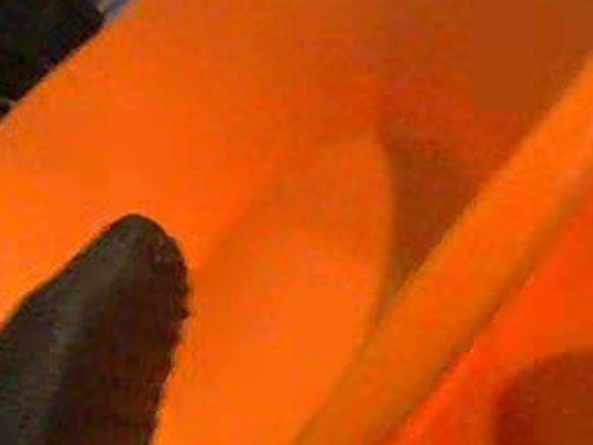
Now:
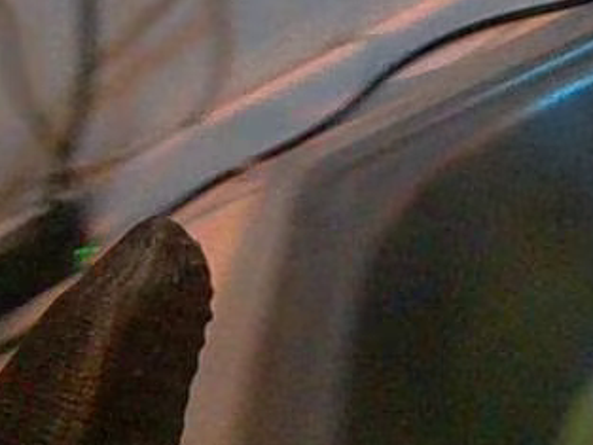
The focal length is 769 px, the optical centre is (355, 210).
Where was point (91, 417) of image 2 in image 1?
on the gripper
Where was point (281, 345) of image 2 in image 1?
out of view
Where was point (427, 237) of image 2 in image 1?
out of view
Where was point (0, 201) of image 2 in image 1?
out of view
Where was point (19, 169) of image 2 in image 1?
out of view
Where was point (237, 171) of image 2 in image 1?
out of view
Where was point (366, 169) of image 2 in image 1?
out of view
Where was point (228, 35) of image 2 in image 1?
out of view
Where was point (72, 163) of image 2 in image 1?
out of view
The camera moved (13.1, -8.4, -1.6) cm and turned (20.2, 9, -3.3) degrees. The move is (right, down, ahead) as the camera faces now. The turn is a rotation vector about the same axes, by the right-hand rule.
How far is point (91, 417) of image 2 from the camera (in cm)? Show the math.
In image 1: it moves with the camera, so can't triangulate
Depth ≈ 6.8 cm
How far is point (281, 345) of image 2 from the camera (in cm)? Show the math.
In image 1: out of view, so can't triangulate
Depth ≈ 26.8 cm
